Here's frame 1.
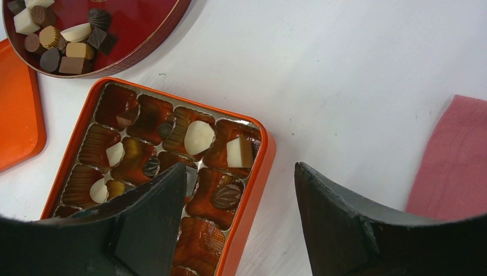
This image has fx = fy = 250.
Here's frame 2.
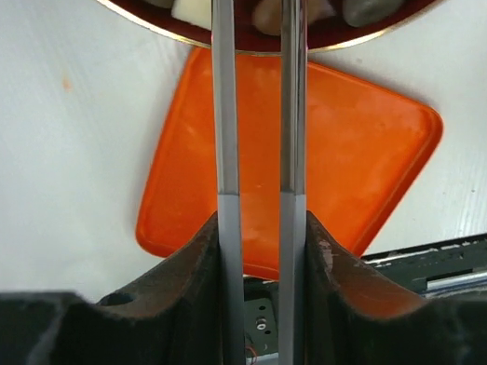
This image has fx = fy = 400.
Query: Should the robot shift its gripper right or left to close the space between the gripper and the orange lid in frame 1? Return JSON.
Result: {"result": "left"}
